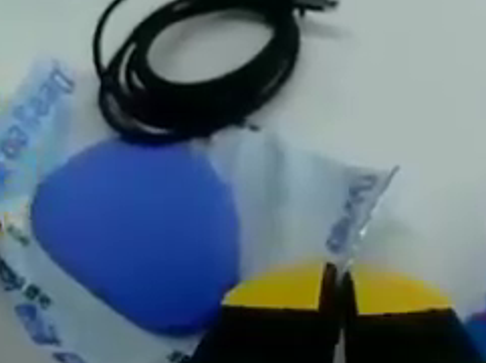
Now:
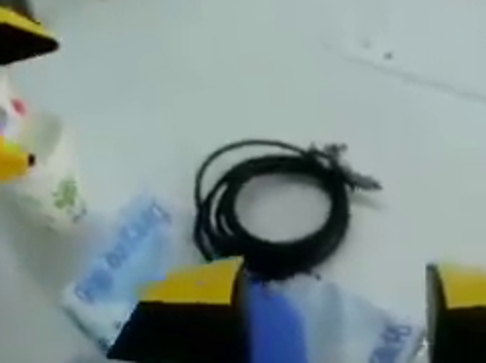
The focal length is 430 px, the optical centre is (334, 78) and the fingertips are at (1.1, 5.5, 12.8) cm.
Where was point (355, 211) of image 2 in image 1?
[307, 40]
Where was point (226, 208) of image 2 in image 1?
[137, 62]
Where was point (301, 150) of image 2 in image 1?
out of view
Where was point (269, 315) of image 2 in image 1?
[183, 184]
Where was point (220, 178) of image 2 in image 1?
[130, 34]
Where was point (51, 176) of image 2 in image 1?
out of view
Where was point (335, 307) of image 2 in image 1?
[279, 169]
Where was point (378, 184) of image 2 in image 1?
[334, 2]
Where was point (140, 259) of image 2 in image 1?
[41, 142]
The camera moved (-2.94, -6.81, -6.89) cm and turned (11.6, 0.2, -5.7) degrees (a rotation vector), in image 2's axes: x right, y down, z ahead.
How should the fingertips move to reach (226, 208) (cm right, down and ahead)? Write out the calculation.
In image 1: (137, 62)
Lens distortion: large, but it mostly cancels out here
Corrected for the turn = (137, 62) rotated by (-11.6, -0.2, 5.7) degrees = (132, 130)
Shift in x = 132 − 226 = -94 px
Pixels from centre = 132 − 334 = -202 px
Depth = (focal length × move right − pixels from centre × move ahead) ÷ shift = (430 × (-2.94) − (-202) × (-6.89)) ÷ (-94) = (-1264.2 − 1391.78) ÷ (-94) = -2655.98 ÷ (-94) = 28.3 cm
Right of the camera ≈ -7.5 cm
Down from the camera ≈ 9.0 cm
From the fingertips = (right, down, depth) − fingertips = (-7.5, 9.0, 28.3) − (1.1, 5.5, 12.8) = (-8.6, 3.5, 15.5) cm
Between the fingers? no
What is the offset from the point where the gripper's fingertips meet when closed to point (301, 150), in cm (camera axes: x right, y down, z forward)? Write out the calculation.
In image 1: out of view, so can't triangulate
Depth by eye ≈ 32.6 cm
Right of the camera = (x − centre x) × depth ÷ focal length = (301 − 334) × 32.6 ÷ 430 = -2.5 cm
Down from the camera = (y − centre y) × depth ÷ focal length = (150 − 78) × 32.6 ÷ 430 = 5.5 cm
From the fingertips = (right, down, depth) − fingertips = (-2.5, 5.5, 32.6) − (1.1, 5.5, 12.8) = (-3.6, 0.0, 19.8) cm
Between the fingers? no
